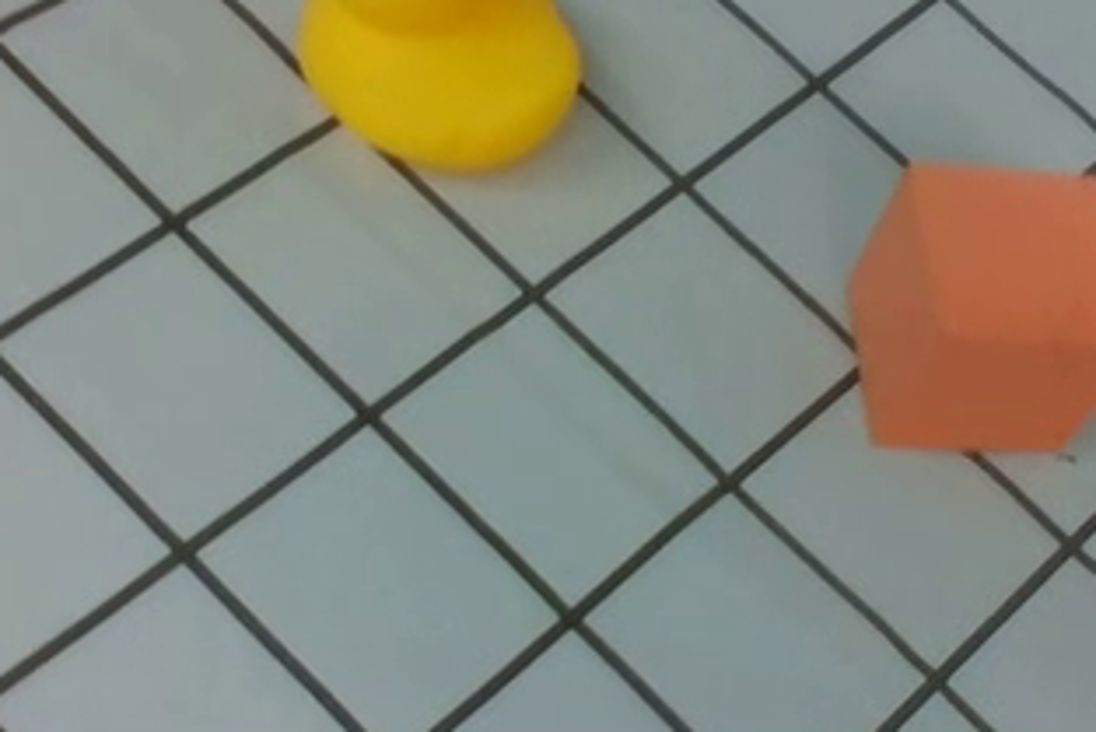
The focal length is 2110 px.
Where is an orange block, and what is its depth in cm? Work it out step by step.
Pixel: (999, 327)
Edge pixels: (996, 169), (996, 450)
Size in the image = 450 − 169 = 281 px
Actual size ≈ 5.0 cm
Depth = focal length × actual size ÷ size in the image = 2110 × 5.0 ÷ 281 = 37.5 cm
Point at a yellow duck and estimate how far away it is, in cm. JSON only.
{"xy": [439, 47], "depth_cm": 36.8}
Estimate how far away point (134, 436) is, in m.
0.34
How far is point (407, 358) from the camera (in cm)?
36.5
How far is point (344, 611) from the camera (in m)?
0.34
